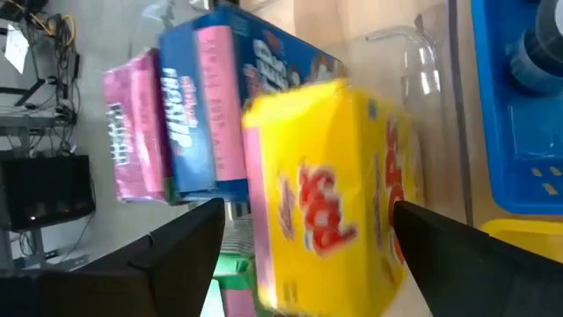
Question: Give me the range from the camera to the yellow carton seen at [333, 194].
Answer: 7.5 centimeters

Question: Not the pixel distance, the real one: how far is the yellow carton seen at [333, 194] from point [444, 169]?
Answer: 13.2 centimeters

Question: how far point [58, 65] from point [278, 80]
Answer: 280.4 centimeters

